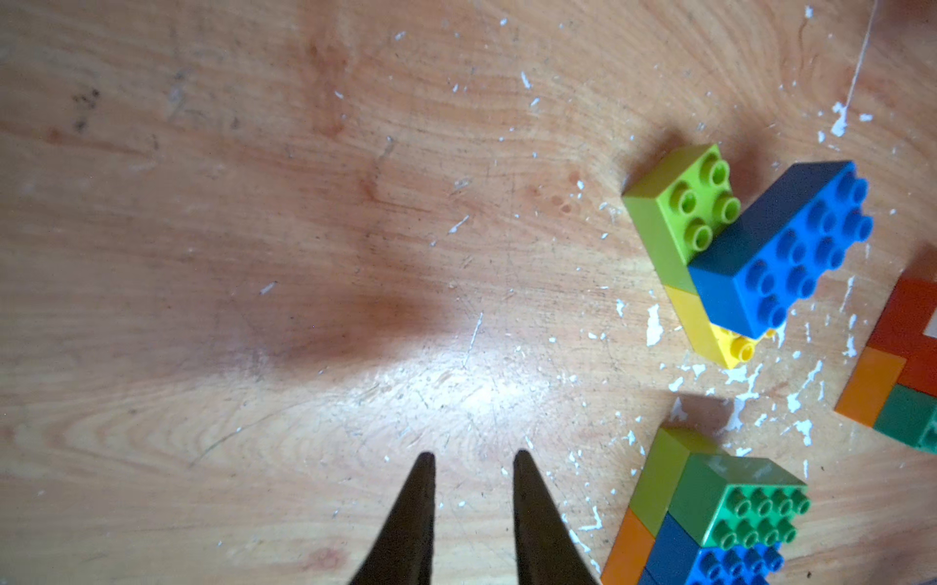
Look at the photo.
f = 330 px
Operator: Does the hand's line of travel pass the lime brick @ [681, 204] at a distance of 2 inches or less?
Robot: no
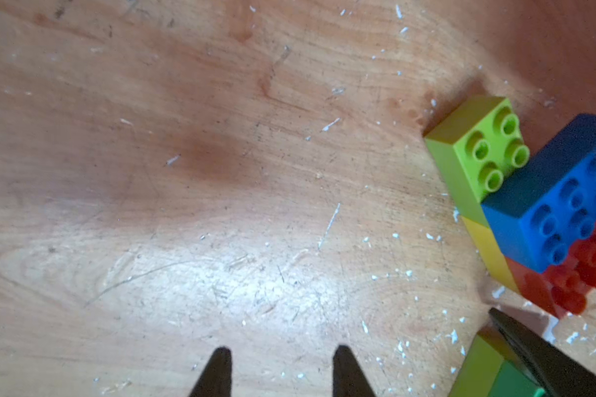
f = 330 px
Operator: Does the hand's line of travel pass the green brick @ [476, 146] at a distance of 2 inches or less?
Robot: no
